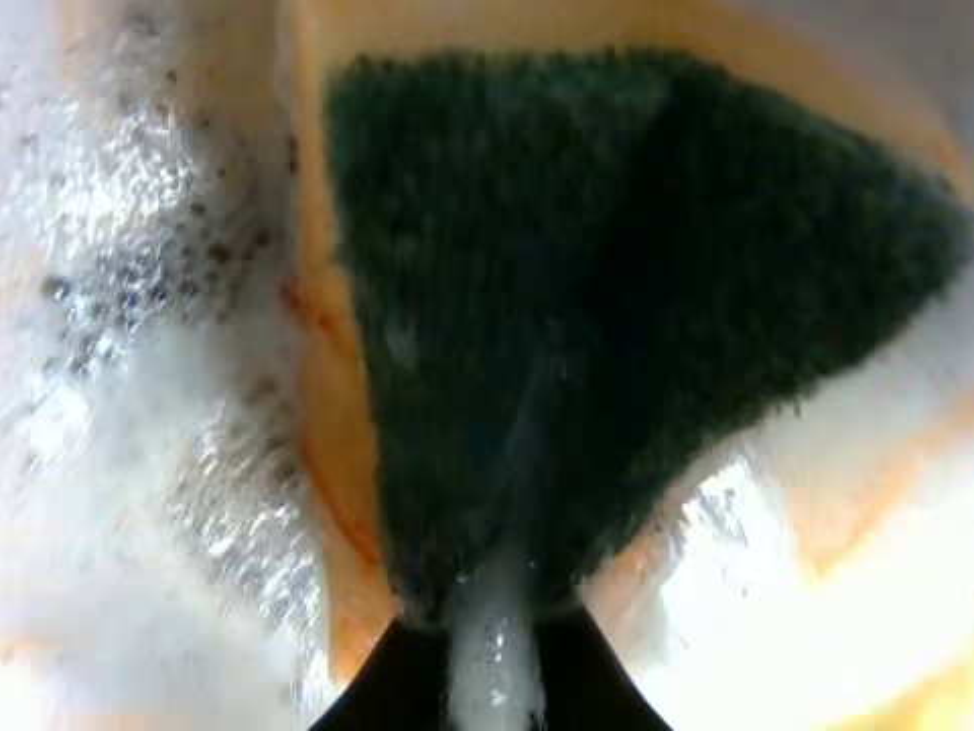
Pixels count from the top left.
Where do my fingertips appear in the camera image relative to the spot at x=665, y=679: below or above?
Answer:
In the camera image, the fingertips are above the spot at x=665, y=679.
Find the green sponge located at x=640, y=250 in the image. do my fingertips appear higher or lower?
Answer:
The fingertips are lower in the image.
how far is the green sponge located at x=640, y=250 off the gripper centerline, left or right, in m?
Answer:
I'd say 0.019 meters to the right.
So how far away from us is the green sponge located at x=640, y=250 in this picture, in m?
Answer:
That's 0.080 meters.
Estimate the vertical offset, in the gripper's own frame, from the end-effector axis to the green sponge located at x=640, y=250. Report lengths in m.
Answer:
Offset is 0.050 meters up.
